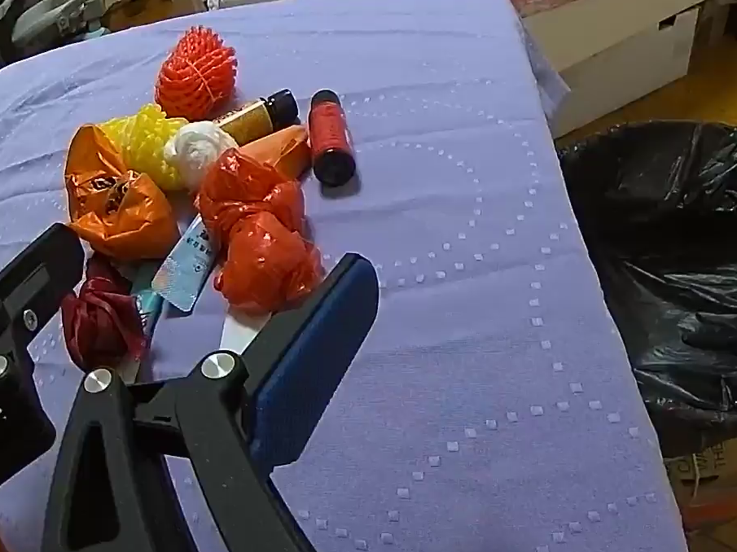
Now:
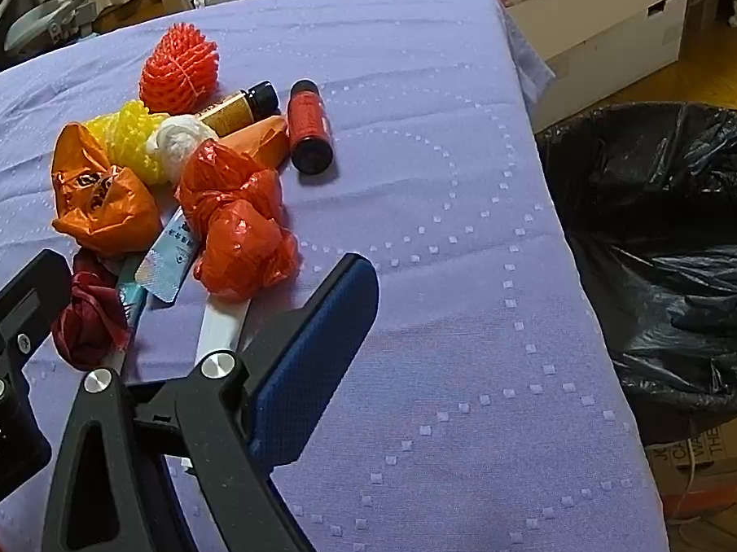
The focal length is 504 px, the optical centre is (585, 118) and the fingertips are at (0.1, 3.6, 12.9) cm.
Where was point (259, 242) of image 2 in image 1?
[284, 255]
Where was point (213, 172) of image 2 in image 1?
[235, 182]
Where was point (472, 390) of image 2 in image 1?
[499, 407]
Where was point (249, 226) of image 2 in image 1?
[274, 239]
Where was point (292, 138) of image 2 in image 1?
[314, 149]
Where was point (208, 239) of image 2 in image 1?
[229, 250]
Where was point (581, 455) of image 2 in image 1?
[608, 471]
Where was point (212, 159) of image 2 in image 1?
[234, 170]
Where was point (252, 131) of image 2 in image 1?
[272, 140]
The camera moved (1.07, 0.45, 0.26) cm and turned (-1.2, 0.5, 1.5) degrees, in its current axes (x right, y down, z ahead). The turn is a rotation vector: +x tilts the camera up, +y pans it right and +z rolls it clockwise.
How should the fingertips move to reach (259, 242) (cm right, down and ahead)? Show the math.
Same point in image 1: (284, 255)
Lens distortion: too large to triangulate
Estimated depth ≈ 16.9 cm
Right of the camera ≈ -13.3 cm
Down from the camera ≈ 5.0 cm
Offset = (right, down, depth) - fingertips = (-13.3, 5.0, 16.9) - (0.1, 3.6, 12.9) = (-13.4, 1.4, 4.0) cm
Would closing now pinch that exact spot? no
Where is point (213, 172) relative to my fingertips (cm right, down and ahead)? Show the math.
Same point in image 1: (235, 182)
Lens distortion: too large to triangulate
Estimated depth ≈ 18.0 cm
Right of the camera ≈ -16.7 cm
Down from the camera ≈ 2.4 cm
Offset = (right, down, depth) - fingertips = (-16.7, 2.4, 18.0) - (0.1, 3.6, 12.9) = (-16.8, -1.2, 5.1) cm
Would closing now pinch that exact spot? no
